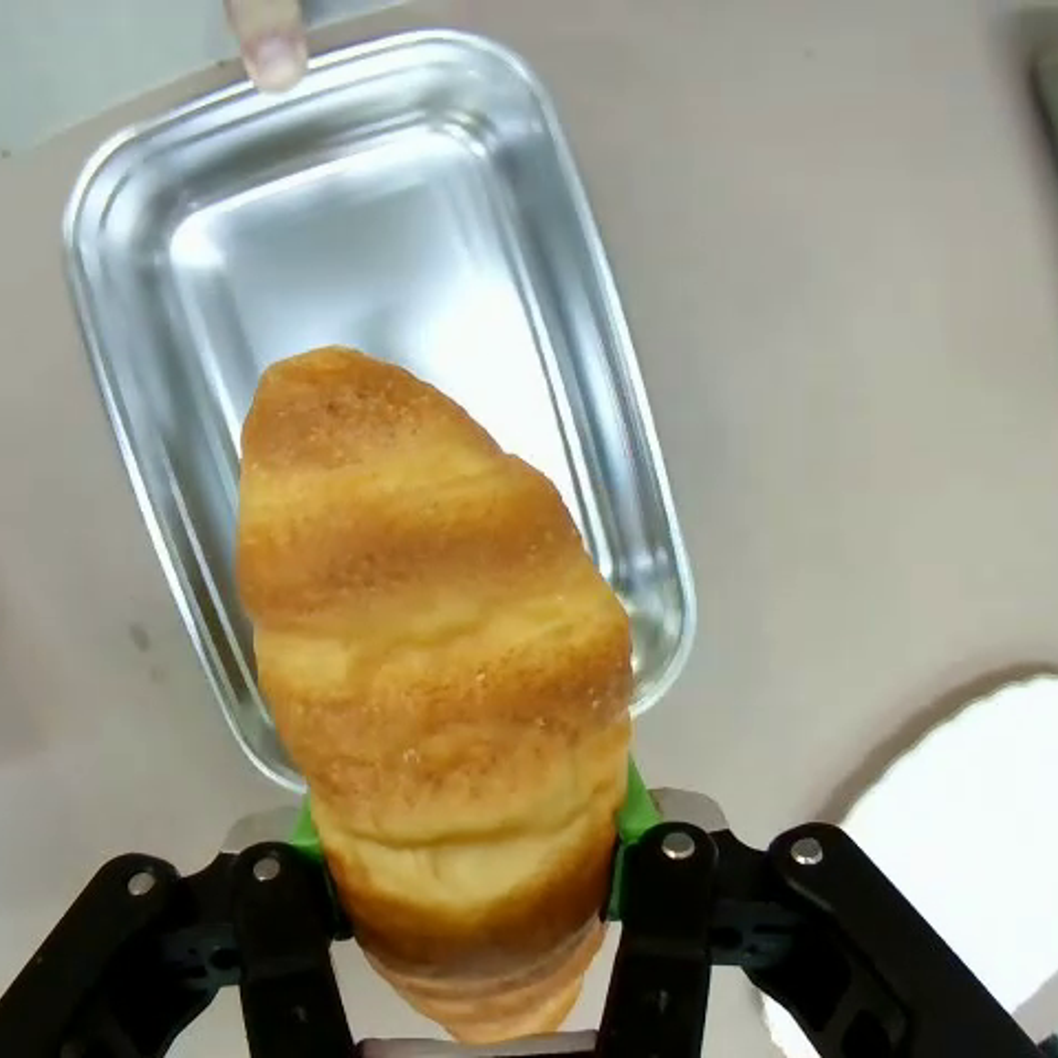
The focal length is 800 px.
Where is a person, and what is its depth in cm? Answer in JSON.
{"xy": [270, 42], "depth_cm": 16.4}
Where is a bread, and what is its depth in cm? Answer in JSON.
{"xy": [435, 699], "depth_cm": 9.9}
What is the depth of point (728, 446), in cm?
24.9
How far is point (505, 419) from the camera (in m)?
0.24
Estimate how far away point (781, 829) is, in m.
0.28
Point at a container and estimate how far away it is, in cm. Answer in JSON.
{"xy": [144, 197], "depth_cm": 19.6}
